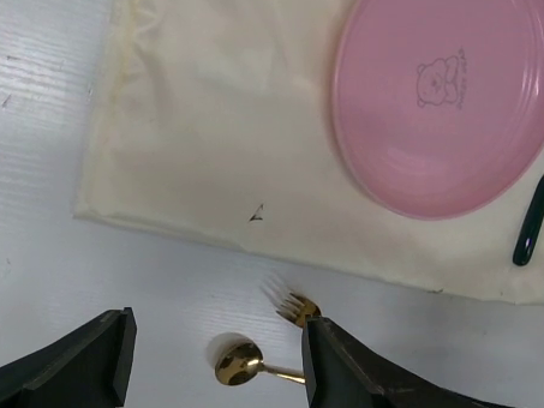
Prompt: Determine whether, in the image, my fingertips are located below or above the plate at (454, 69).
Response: below

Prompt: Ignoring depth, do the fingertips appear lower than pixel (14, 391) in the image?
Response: no

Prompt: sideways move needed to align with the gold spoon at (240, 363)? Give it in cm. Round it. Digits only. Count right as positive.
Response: +1

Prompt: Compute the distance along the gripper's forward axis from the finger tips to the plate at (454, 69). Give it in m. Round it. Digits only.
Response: 0.26

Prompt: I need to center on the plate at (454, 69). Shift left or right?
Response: right

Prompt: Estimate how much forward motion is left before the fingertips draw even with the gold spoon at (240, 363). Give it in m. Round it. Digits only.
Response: 0.10

